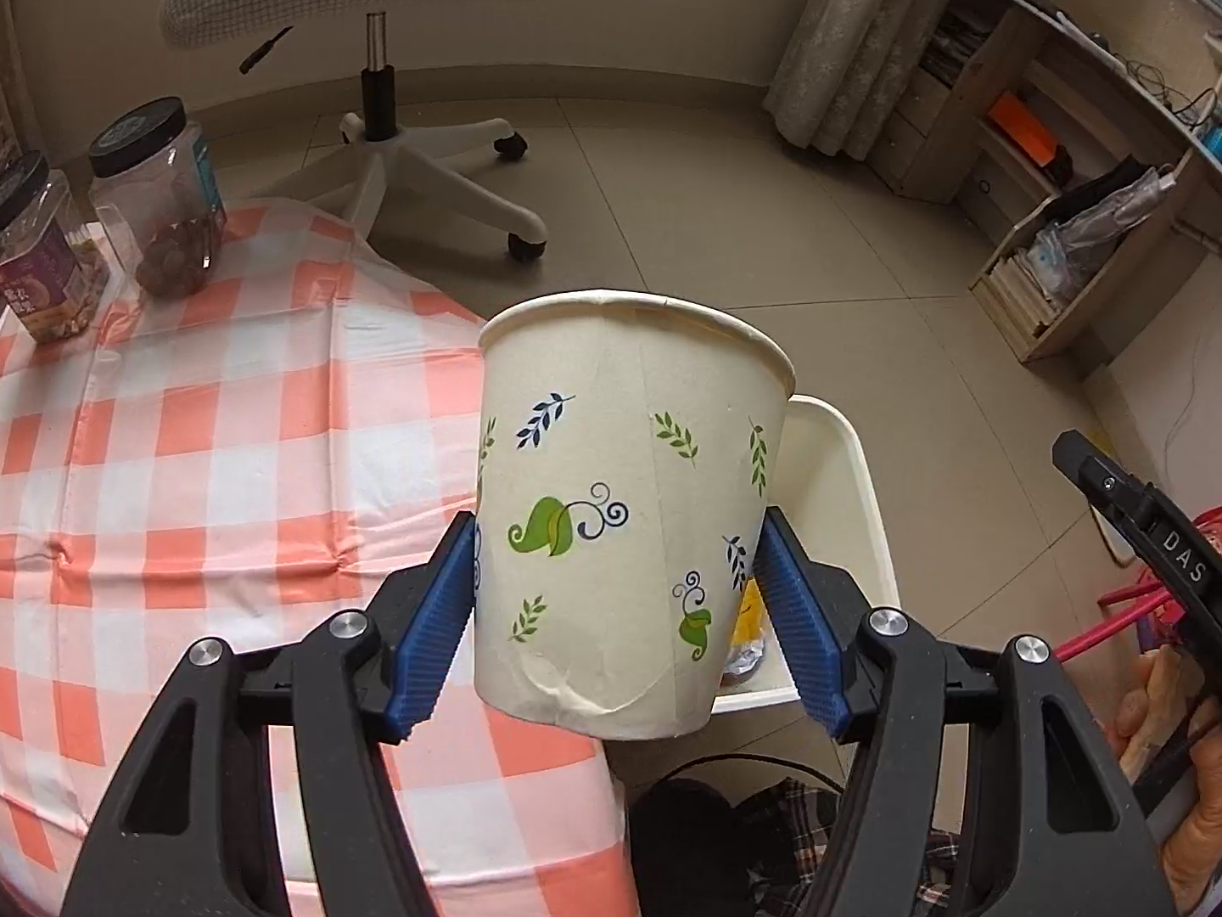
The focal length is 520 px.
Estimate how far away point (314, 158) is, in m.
0.91
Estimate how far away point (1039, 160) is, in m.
0.96
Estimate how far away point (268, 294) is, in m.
0.36
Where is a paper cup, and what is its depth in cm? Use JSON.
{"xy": [631, 421], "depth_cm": 9.3}
